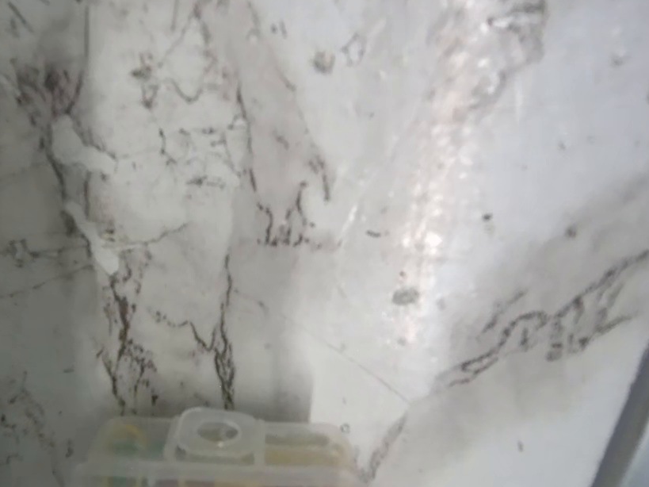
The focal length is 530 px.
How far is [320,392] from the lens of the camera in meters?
0.110

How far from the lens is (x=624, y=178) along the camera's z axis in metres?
0.107

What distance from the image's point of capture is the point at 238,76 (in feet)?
0.294

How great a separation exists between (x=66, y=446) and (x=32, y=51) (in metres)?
0.075

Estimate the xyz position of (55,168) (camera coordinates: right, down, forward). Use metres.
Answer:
(-0.048, -0.013, 0.088)

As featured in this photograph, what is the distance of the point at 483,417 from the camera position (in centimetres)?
11.8

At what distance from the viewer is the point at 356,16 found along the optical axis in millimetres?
91

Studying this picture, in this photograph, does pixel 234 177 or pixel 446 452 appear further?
pixel 446 452

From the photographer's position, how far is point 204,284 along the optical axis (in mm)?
99

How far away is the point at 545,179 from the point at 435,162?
1.9 cm

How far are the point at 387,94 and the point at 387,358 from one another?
0.153 ft

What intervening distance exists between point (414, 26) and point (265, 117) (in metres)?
0.026

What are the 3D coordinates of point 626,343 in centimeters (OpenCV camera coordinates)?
(5.6, 1.9, 11.8)

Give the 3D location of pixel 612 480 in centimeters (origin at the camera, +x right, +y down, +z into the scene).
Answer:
(6.1, 4.9, 12.8)

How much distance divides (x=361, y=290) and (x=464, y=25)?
0.044 metres

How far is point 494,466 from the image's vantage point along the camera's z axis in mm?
122

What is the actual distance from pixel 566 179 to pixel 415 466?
0.061 m

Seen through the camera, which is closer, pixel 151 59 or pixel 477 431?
pixel 151 59

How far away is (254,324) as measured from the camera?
0.103m

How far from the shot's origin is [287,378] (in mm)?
108

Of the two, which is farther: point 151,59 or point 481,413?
point 481,413
